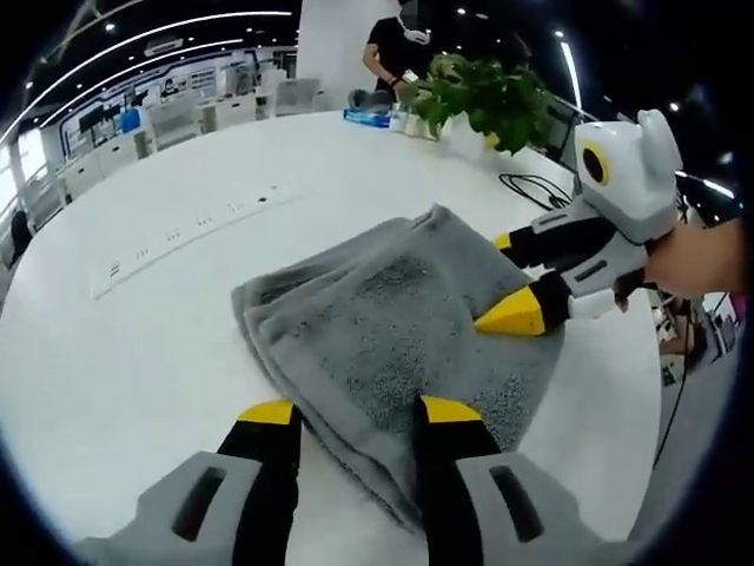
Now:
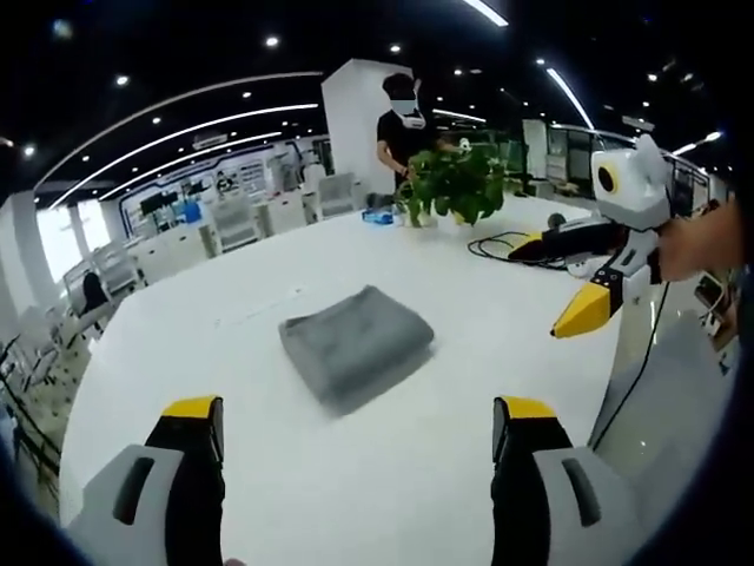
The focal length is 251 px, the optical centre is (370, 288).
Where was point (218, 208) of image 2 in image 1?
[158, 110]
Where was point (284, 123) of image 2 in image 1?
[248, 29]
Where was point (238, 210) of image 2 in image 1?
[181, 113]
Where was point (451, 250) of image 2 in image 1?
[481, 177]
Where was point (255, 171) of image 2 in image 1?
[206, 79]
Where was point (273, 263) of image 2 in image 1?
[217, 160]
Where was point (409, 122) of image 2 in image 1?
[412, 34]
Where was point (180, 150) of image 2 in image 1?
[130, 58]
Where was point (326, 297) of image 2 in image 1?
[320, 217]
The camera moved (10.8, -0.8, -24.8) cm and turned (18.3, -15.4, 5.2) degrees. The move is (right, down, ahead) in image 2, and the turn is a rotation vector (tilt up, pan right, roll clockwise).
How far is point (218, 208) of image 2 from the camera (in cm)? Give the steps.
In image 1: (158, 110)
Lens distortion: too large to triangulate
Depth ≈ 228.4 cm
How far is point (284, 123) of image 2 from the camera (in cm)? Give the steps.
In image 1: (248, 29)
Lens distortion: too large to triangulate
Depth ≈ 485.4 cm
